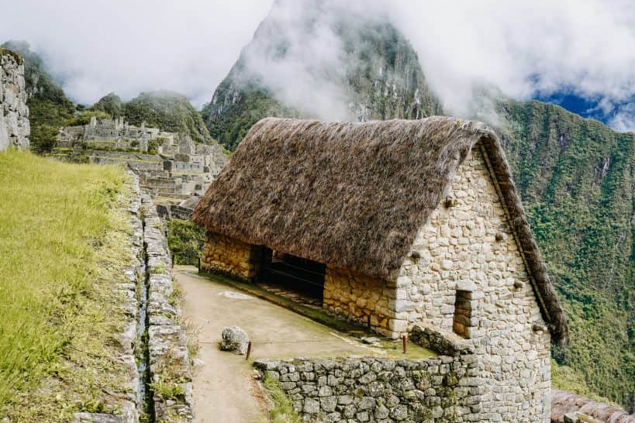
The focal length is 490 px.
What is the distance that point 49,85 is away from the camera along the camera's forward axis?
249ft

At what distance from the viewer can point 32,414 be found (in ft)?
9.22

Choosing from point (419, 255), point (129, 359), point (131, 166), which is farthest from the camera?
point (131, 166)

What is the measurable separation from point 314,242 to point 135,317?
4759 mm

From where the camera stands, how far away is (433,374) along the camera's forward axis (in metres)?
7.05

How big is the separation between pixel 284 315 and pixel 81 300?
15.9 feet

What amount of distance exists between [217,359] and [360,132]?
5656 mm

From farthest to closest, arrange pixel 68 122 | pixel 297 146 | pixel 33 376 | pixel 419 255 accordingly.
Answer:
pixel 68 122
pixel 297 146
pixel 419 255
pixel 33 376

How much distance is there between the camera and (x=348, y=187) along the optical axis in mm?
9476

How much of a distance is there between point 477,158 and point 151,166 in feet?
138

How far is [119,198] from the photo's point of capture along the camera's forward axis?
34.2 feet

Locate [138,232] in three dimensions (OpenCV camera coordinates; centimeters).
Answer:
(-301, 36, 844)

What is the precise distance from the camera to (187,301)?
30.5ft

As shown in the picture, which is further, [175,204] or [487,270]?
[175,204]

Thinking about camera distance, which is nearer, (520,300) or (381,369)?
(381,369)

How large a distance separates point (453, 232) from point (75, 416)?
21.9ft

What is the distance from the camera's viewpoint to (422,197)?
8.07 metres

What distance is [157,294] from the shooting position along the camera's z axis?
6126mm

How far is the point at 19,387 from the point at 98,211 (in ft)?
18.1

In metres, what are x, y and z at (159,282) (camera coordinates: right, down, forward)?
(-2.12, 0.95, 6.73)

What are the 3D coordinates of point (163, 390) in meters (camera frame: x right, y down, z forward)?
(-1.20, 1.40, 3.95)

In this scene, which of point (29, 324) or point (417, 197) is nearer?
point (29, 324)

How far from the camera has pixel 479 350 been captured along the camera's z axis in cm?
871
